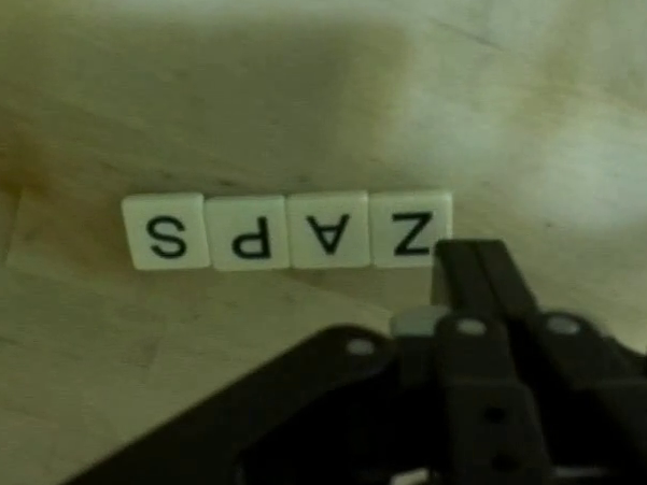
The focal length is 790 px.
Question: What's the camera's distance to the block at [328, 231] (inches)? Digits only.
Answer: 7.3

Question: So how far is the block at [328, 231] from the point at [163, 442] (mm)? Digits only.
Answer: 93

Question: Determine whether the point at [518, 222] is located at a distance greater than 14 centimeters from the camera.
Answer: yes

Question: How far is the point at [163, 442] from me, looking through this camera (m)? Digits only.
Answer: 0.099

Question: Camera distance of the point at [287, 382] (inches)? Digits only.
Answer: 4.4

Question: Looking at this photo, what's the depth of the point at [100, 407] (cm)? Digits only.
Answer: 21.7

